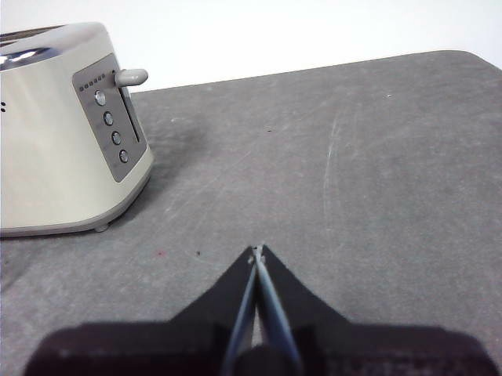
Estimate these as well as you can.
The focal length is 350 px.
Q: Give the lateral move that would center the gripper on the grey lever.
A) 12.5 centimetres to the right
B) 12.5 centimetres to the left
A: B
Q: Give me the range from the camera to the grey lever.
A) 35.2 centimetres
B) 68.2 centimetres
C) 9.4 centimetres
D) 18.2 centimetres
A: A
Q: Along the gripper frame's vertical axis, how far is the grey lever from where the gripper points?
A) 4.6 centimetres up
B) 4.6 centimetres down
A: A
